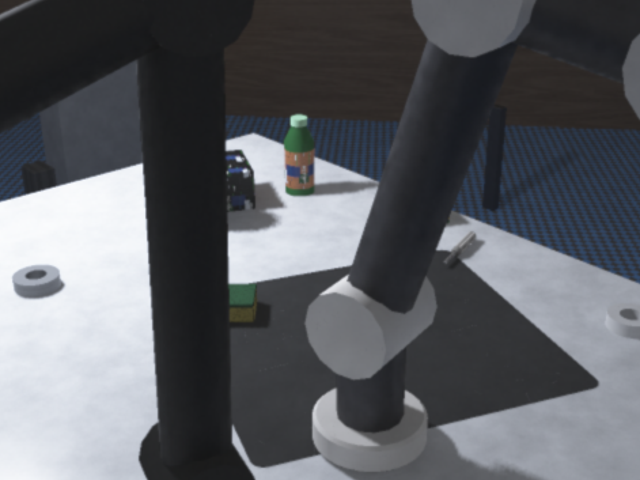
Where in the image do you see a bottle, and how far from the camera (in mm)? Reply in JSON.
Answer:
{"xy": [299, 159], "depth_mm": 1662}

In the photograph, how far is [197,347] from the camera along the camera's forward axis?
2.314 feet

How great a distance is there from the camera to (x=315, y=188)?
1.730 meters

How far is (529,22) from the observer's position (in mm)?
735

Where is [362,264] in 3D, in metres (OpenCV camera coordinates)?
(0.042, 0.024, 0.914)

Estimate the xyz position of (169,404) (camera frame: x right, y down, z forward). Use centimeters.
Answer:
(-12.0, 13.1, 73.1)

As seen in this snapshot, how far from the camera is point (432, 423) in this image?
3.501 feet

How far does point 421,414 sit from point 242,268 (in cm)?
49.2

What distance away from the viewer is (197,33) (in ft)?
1.955

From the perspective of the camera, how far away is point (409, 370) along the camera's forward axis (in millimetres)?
1168

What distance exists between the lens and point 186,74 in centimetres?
61.7

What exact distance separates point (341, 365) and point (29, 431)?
38.5cm

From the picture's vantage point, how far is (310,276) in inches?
55.23
